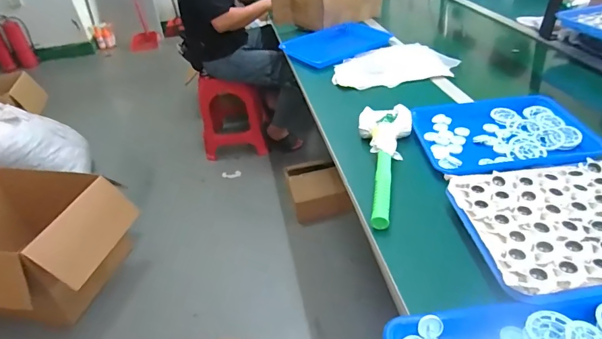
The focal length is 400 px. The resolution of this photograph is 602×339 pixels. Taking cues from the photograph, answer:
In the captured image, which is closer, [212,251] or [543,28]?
[543,28]

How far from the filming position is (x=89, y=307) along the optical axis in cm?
157.8

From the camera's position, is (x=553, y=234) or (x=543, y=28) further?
(x=543, y=28)

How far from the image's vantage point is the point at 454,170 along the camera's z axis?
0.754 m

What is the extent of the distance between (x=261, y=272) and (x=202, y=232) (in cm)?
36.7

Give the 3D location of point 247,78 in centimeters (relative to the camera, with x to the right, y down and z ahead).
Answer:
(-24.9, -42.4, 190.7)

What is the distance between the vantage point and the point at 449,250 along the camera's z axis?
2.041ft

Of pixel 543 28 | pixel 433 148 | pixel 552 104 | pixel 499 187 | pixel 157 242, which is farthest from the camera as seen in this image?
pixel 157 242

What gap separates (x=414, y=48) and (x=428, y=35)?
3.325ft

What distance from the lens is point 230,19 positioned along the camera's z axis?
1.723 meters

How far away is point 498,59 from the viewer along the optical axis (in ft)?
7.246

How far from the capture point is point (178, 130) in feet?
7.851

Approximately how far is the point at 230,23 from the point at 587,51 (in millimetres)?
1309

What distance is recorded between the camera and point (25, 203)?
66.26 inches

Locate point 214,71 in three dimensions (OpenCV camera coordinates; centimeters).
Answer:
(-41.8, -47.3, 198.7)

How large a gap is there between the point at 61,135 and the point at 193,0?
931 mm

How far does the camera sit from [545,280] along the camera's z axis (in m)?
0.509

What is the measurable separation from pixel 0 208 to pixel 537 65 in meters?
2.081

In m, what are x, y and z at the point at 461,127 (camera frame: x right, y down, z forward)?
(0.360, -0.095, 0.888)

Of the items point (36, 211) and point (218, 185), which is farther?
point (218, 185)

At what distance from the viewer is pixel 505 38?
7.086ft

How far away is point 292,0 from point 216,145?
924 millimetres

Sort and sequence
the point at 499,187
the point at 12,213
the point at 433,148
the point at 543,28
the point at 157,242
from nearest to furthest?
the point at 499,187, the point at 433,148, the point at 543,28, the point at 12,213, the point at 157,242
